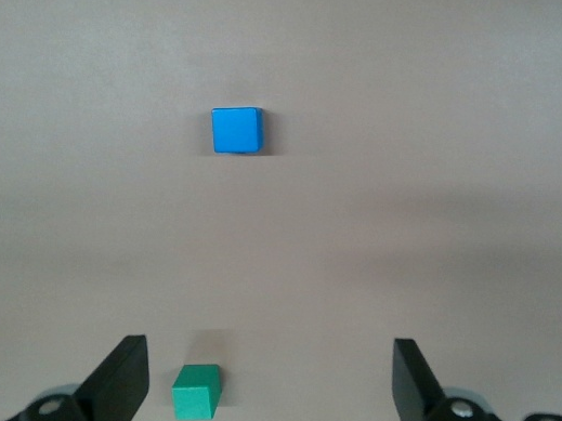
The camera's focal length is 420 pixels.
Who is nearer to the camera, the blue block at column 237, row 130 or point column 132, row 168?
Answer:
The blue block at column 237, row 130.
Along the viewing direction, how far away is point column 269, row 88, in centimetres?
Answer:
Roughly 50.0 centimetres.
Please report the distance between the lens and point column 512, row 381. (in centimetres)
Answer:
Roughly 56.8 centimetres.
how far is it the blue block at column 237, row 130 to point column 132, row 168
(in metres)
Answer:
Roughly 0.160 metres.
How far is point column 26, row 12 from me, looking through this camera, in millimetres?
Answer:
Roughly 500 millimetres.
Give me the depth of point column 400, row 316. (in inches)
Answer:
Roughly 21.9 inches.
